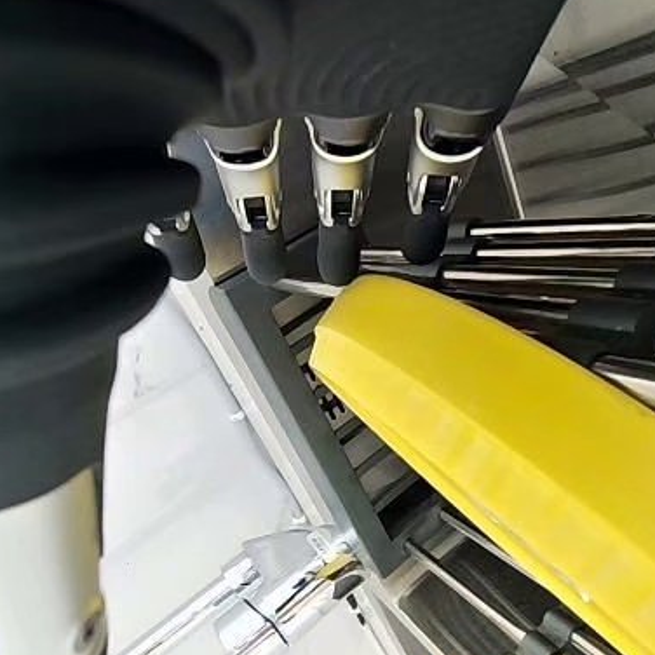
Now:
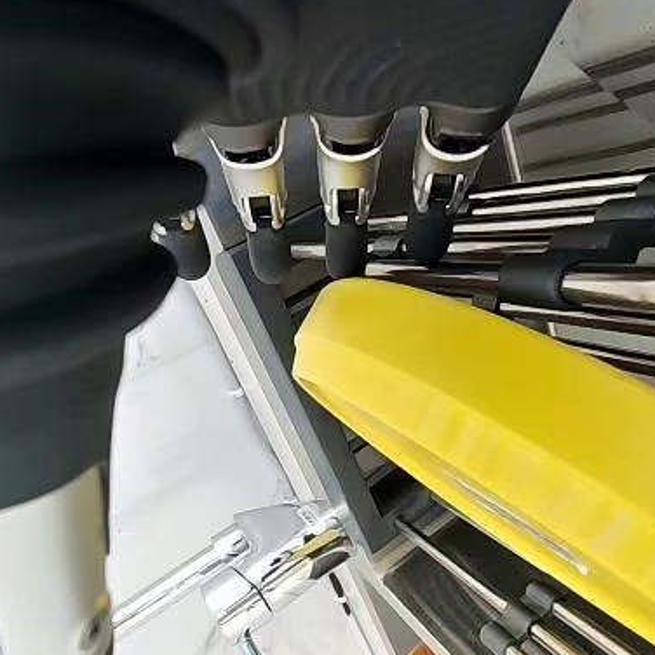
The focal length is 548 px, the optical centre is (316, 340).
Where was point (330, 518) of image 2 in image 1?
[340, 543]
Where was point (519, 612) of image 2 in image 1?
[538, 643]
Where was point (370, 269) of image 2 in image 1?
hidden
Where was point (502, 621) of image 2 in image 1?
[521, 653]
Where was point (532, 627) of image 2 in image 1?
out of view
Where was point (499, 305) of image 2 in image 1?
hidden
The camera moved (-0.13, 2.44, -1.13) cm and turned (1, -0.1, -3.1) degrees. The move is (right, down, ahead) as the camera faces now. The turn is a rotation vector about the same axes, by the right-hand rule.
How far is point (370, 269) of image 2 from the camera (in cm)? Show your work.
Match in image 1: hidden, so can't triangulate
Estimated depth ≈ 18.1 cm
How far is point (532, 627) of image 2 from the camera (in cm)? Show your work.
Match in image 1: out of view, so can't triangulate
Estimated depth ≈ 27.0 cm
